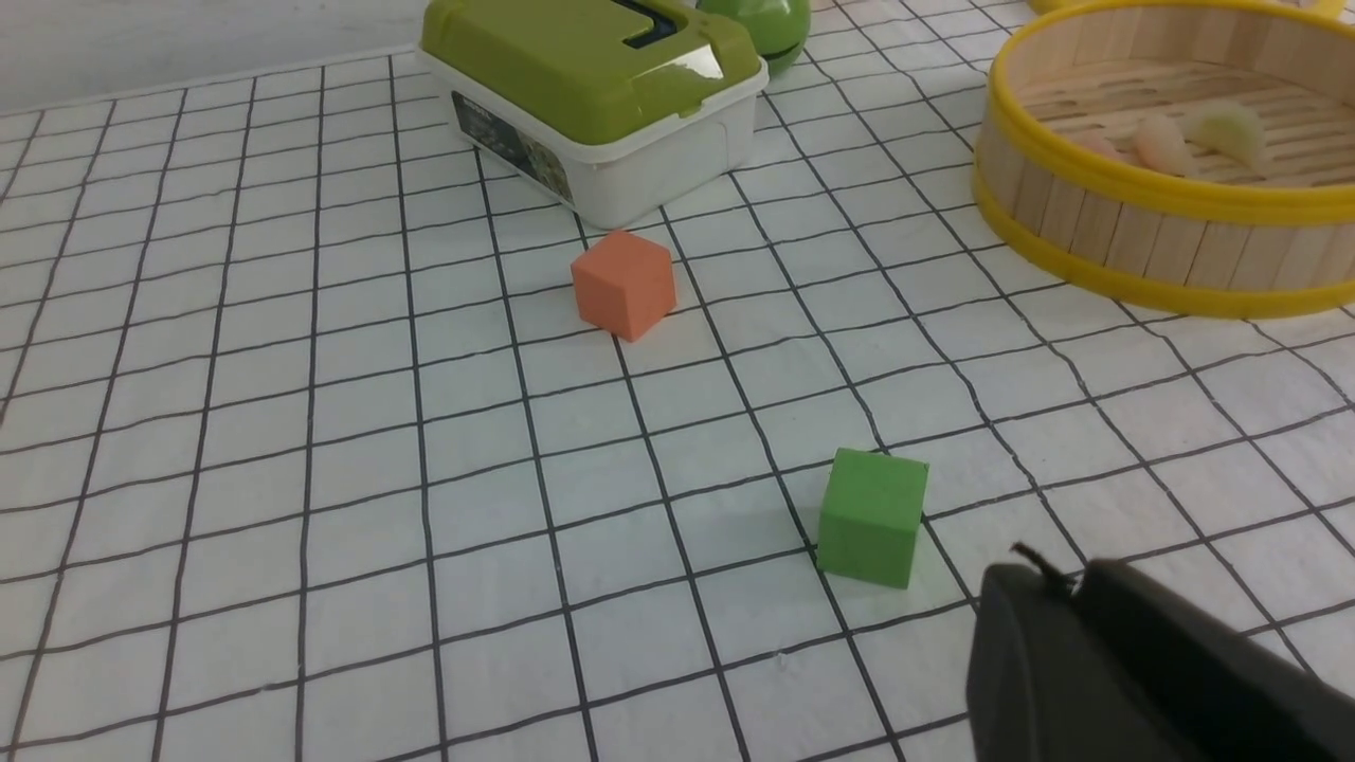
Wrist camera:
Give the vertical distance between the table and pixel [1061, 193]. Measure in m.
About 0.042 m
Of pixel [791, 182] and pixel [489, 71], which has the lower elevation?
Pixel [791, 182]
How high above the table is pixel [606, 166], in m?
About 0.048 m
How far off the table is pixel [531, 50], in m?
About 0.092 m
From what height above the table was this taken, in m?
About 0.303 m
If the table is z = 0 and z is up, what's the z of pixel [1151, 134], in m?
About 0.038 m
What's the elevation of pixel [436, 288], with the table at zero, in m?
About 0.000 m
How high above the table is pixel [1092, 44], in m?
About 0.043 m
